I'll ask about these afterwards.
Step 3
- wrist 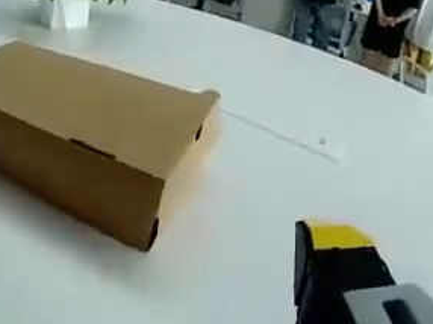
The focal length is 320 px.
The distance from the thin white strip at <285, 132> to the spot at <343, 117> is 17.1 cm.
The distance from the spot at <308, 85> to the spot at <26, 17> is 78.0 cm.
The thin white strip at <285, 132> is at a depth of 50.3 cm.
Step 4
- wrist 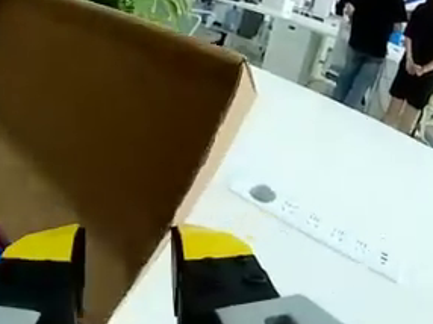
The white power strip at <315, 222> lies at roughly 43.7 cm from the camera.
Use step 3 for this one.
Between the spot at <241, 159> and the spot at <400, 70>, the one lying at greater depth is the spot at <400, 70>.
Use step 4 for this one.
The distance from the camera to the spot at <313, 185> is 51.2 cm.
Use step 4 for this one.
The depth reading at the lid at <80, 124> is 17.3 cm.
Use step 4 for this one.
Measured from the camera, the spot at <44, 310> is 6.5 cm away.
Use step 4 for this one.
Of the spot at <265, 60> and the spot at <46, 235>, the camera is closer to the spot at <46, 235>.
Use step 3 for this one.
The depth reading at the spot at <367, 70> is 91.2 cm.
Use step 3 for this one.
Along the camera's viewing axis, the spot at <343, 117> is 59.3 cm out.
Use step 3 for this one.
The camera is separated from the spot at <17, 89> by 26.2 cm.
